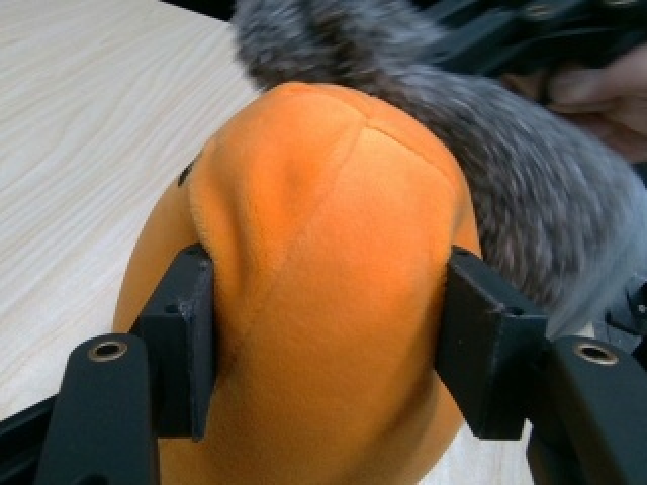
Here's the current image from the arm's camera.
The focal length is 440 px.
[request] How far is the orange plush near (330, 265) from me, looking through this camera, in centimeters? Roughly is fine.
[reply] 9 centimeters
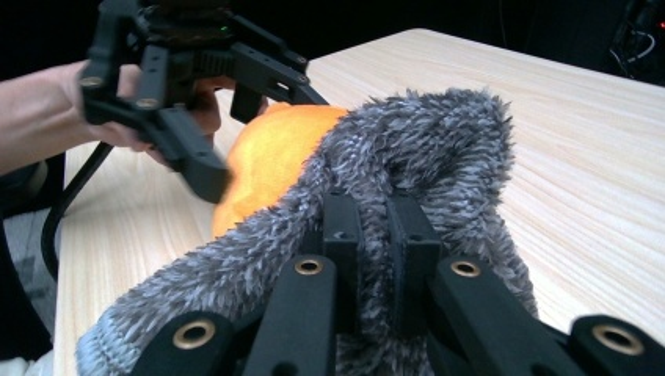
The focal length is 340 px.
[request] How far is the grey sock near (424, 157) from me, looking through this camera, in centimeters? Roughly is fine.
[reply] 9 centimeters
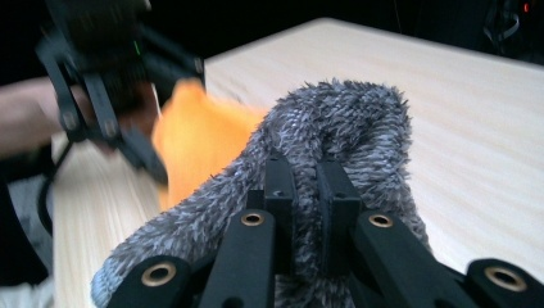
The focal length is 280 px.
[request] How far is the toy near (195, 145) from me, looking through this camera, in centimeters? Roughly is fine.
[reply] 15 centimeters
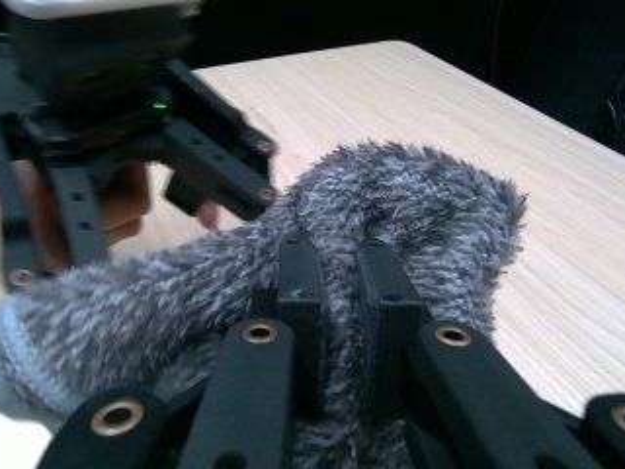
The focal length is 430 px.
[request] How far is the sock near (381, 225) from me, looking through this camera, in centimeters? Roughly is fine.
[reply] 10 centimeters
